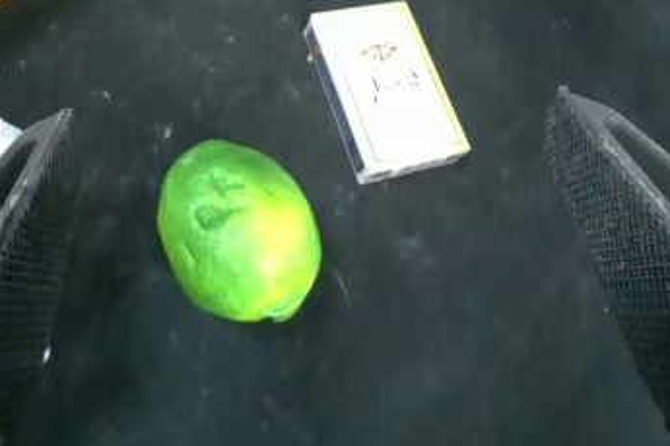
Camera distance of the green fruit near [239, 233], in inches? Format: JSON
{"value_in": 9.6}
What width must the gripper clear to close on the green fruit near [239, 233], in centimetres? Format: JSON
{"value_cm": 6.5}
